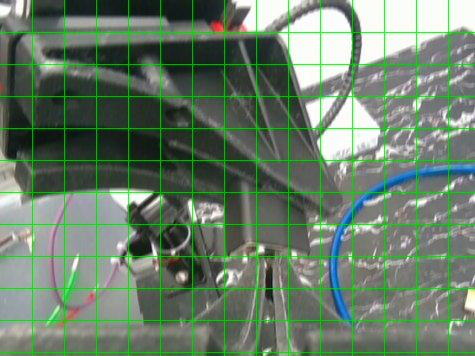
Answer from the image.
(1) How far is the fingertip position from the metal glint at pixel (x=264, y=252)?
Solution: 9 millimetres
